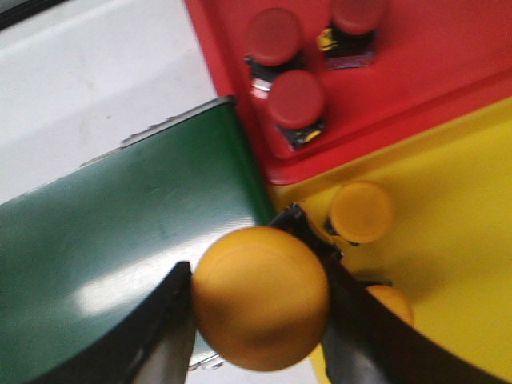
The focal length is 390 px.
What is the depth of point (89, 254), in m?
0.264
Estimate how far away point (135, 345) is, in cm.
7.2
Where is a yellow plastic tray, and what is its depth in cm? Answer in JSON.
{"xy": [445, 252], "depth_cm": 30.6}
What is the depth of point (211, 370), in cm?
31.7
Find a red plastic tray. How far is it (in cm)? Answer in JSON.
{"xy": [442, 67], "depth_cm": 31.8}
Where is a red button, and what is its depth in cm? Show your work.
Pixel: (274, 32)
Edge pixels: (246, 37), (301, 37)
Apparent size = 301 - 246 = 55 px
True size ~ 3.6 cm
Depth = focal length * true size / apparent size = 390 * 3.6 / 55 = 25.5 cm
